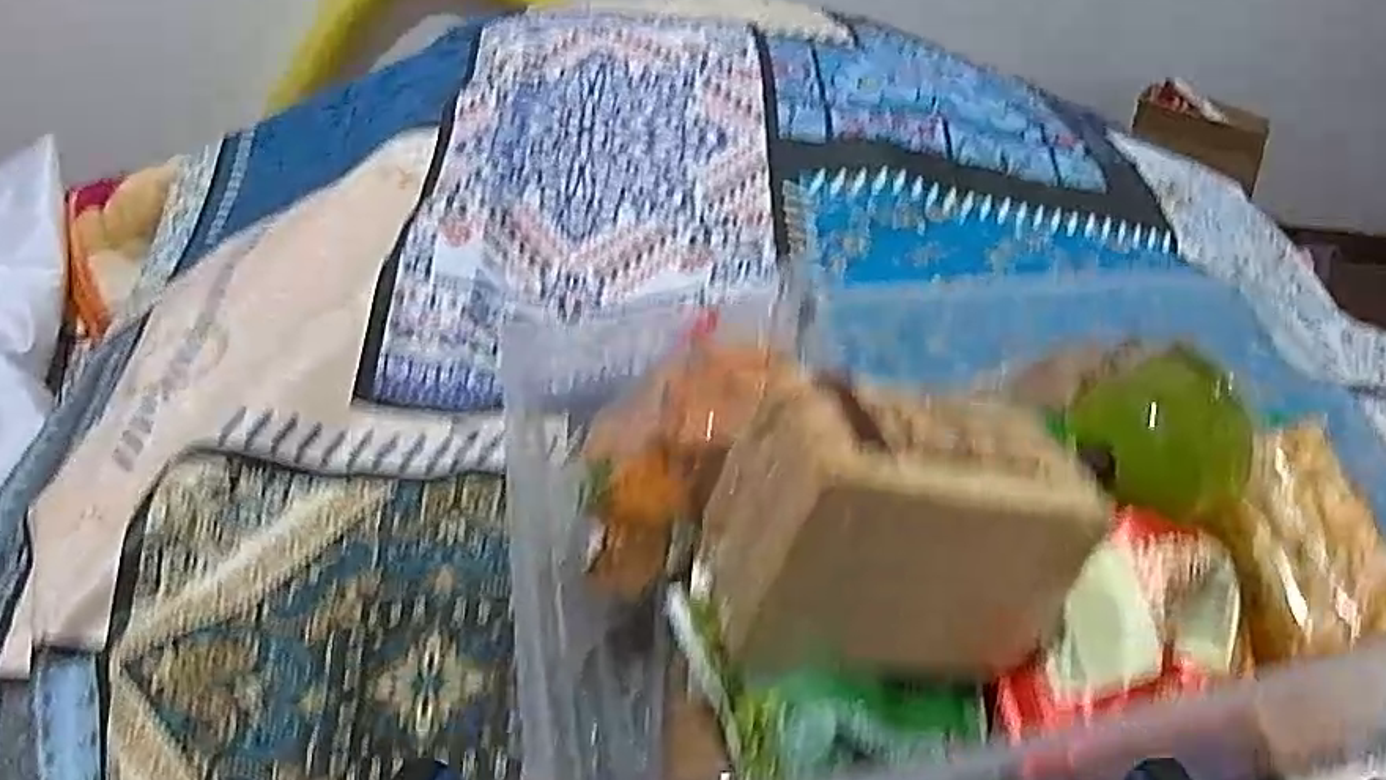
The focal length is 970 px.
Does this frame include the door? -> nope
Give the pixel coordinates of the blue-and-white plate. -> not in this picture
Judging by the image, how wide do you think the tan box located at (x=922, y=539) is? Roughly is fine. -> about 8 cm
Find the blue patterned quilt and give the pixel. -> (x=622, y=161)
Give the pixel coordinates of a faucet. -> not found
